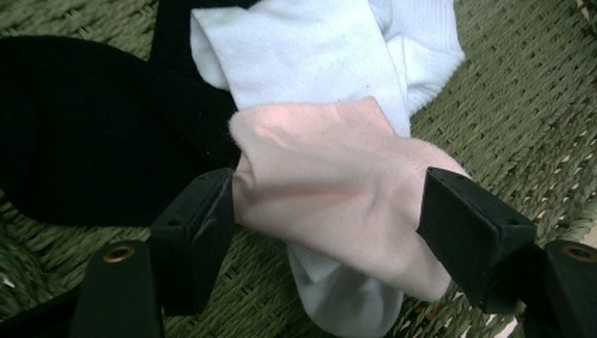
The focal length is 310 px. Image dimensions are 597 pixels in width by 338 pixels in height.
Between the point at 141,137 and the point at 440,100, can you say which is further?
the point at 440,100

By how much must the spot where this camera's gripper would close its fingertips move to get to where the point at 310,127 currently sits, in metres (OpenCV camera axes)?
(-0.005, -0.023, 0.001)

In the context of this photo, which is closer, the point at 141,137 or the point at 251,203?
the point at 251,203

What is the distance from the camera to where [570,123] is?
20.1 centimetres

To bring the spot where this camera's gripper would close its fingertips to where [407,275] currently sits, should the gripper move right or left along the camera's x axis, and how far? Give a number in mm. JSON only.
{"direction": "right", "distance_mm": 23}

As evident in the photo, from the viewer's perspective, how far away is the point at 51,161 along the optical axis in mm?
129

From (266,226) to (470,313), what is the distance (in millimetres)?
100

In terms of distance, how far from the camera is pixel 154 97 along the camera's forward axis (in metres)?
0.128

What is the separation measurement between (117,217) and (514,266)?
149 millimetres

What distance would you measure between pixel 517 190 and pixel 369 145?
12.2 centimetres

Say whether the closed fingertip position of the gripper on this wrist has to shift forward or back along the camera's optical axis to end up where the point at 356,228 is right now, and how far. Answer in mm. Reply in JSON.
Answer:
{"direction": "back", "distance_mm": 17}

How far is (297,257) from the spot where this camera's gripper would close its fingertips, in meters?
0.030

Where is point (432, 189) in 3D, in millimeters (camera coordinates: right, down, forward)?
(38, 6, 87)

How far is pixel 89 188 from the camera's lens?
0.133 meters

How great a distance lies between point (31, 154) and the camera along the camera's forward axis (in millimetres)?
124

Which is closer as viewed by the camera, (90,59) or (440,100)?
(90,59)

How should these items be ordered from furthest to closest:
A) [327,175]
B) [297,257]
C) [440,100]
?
[440,100]
[297,257]
[327,175]

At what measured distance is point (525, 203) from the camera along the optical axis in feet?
0.539

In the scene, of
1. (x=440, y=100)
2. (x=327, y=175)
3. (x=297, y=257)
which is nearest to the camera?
(x=327, y=175)

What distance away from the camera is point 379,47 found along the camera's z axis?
15.0cm

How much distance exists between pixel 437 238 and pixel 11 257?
153 millimetres

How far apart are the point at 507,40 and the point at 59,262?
297 mm

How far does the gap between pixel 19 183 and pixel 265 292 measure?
0.116 meters

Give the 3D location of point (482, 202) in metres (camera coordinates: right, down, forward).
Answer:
(0.045, 0.008, 0.074)

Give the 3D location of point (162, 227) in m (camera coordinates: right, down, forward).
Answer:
(-0.029, 0.012, 0.065)

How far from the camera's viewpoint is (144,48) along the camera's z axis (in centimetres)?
15.2

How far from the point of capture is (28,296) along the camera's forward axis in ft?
0.363
